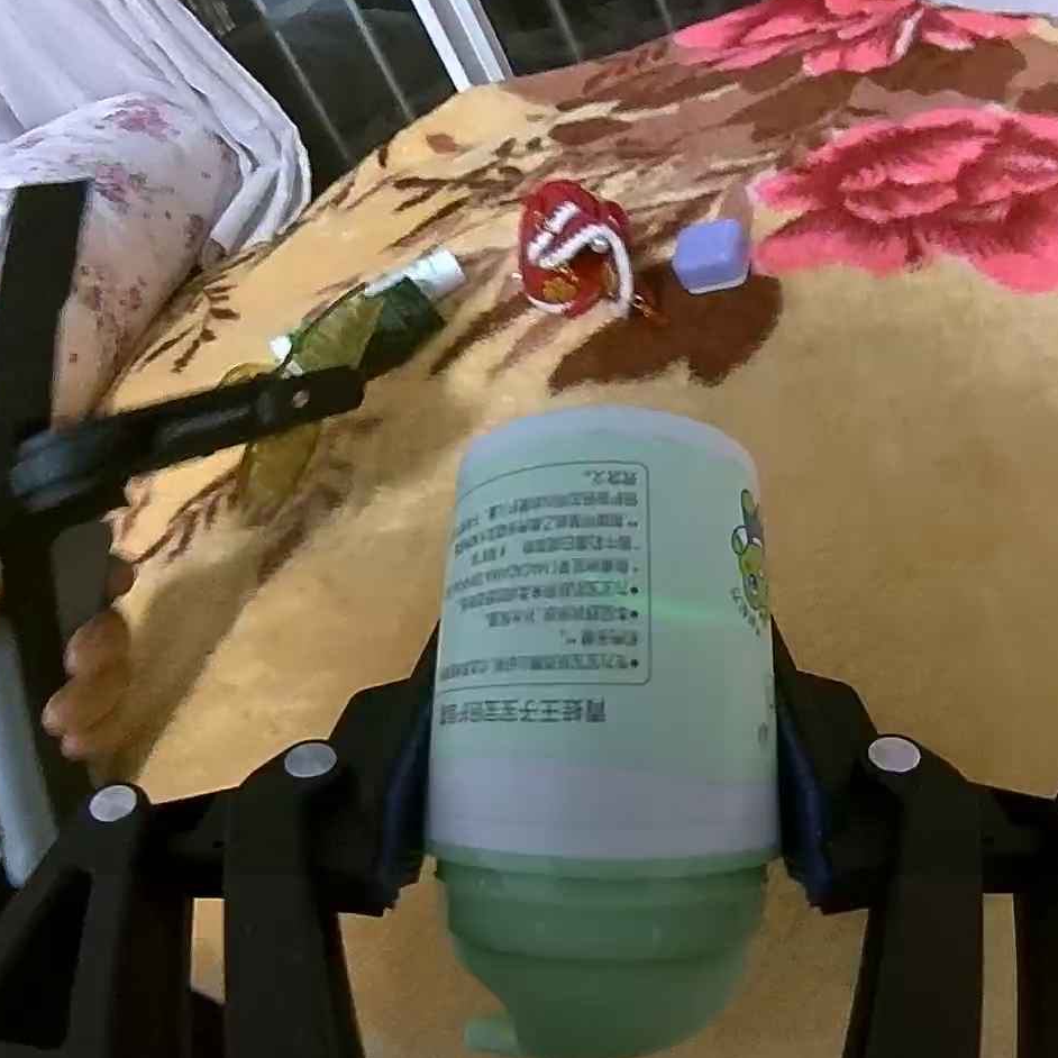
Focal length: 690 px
<question>Is the small lilac cube at x=713, y=249 more or less of a hazard to an arm working on the left side of the view than to one on the right? Answer in JSON.</question>
<answer>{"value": "less"}</answer>
<question>If the photo were rotated 180 degrees, which side would the small lilac cube at x=713, y=249 end up on, right or left? Answer in JSON.</question>
<answer>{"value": "left"}</answer>
